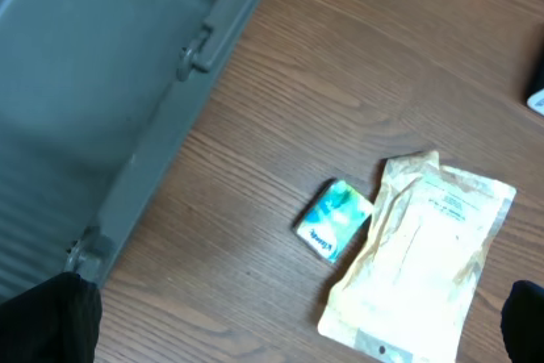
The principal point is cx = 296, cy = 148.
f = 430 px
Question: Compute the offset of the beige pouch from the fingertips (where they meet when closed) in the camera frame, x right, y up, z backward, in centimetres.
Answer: (10.9, -11.9, -34.1)

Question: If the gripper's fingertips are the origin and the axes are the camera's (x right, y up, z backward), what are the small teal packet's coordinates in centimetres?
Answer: (4.6, -3.2, -34.5)

